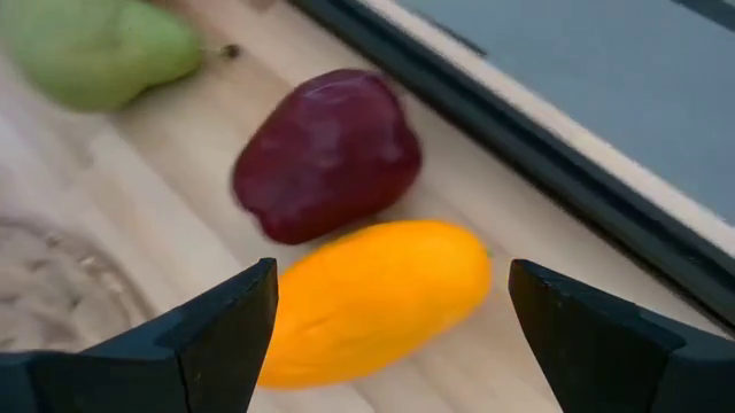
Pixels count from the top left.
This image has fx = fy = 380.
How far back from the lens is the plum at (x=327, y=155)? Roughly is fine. 14 centimeters
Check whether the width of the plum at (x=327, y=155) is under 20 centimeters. yes
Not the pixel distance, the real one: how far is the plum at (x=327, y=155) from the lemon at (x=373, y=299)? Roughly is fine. 6 centimeters
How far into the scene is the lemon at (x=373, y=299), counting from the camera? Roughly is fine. 13 centimeters
